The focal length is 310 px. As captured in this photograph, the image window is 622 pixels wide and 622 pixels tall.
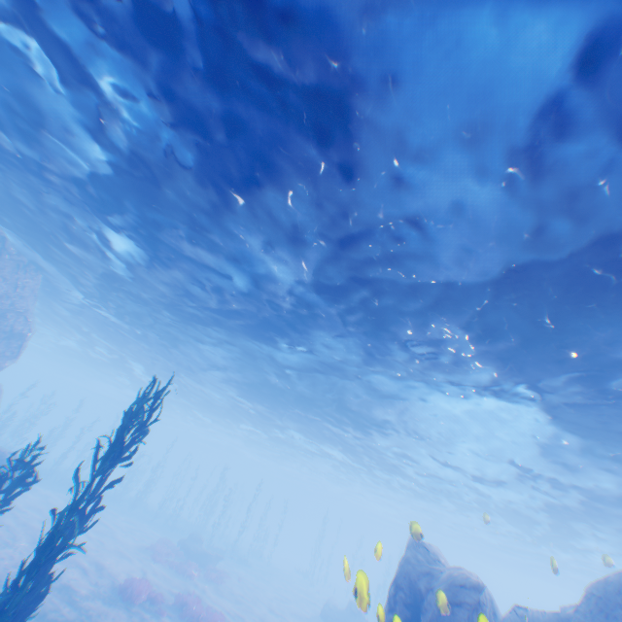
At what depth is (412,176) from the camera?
6.92 m

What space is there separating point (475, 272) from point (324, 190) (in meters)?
4.60

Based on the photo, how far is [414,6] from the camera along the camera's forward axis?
15.8ft

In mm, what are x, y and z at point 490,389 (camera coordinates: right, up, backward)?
(7266, -3170, -12602)

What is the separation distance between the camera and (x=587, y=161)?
18.3 ft

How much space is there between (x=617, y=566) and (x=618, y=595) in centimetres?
3178

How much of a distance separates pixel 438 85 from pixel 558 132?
2.23 meters

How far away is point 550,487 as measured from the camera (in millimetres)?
18750

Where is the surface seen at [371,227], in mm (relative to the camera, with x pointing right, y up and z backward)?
(1642, 2246, -8406)

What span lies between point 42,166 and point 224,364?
1488cm

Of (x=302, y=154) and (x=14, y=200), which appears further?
(x=14, y=200)

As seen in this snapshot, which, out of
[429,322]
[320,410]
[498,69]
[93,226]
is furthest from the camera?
[320,410]

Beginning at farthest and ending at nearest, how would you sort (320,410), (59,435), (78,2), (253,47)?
1. (59,435)
2. (320,410)
3. (78,2)
4. (253,47)

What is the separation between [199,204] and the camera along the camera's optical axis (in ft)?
33.1

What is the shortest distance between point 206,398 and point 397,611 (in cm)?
2893

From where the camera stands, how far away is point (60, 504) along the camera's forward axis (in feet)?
84.1

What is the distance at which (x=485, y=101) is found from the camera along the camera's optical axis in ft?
17.8

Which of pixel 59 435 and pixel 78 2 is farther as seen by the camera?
pixel 59 435

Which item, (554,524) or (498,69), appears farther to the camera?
(554,524)

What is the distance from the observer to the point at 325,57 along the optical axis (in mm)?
5762

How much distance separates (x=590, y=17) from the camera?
4.30 meters

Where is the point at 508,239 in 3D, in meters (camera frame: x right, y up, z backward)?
(4.63, 1.67, -7.28)

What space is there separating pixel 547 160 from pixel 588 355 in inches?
260
